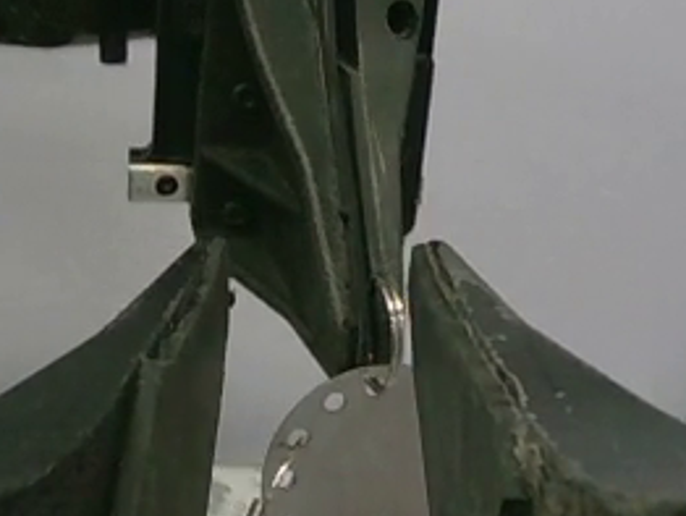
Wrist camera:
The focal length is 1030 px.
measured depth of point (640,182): 96.7 cm
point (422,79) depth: 26.3 cm
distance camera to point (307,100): 21.7 cm
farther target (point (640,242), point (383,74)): point (640,242)
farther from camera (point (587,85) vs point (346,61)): point (587,85)
